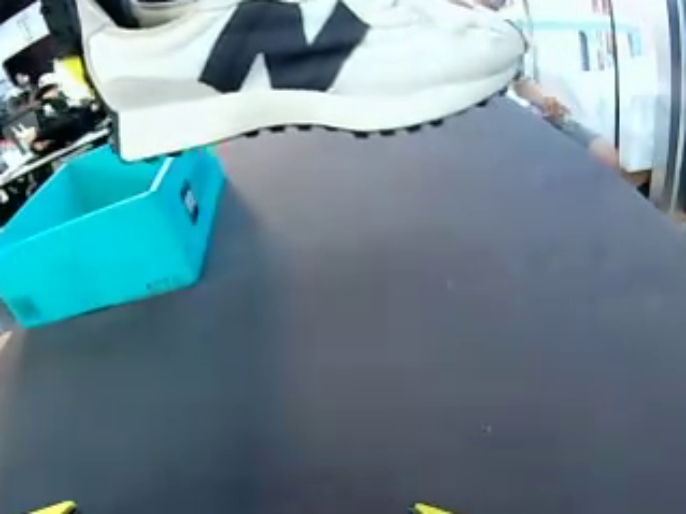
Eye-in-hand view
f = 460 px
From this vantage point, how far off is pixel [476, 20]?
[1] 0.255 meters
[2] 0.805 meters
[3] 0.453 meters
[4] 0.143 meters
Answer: 1
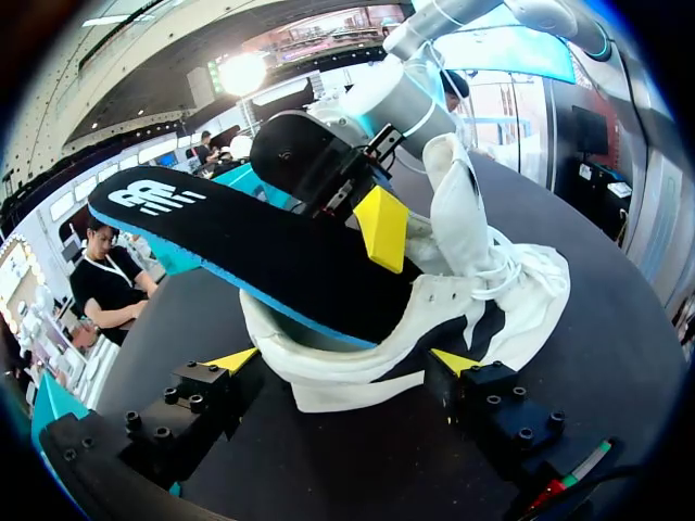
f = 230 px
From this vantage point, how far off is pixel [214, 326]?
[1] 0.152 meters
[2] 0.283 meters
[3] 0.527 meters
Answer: 2
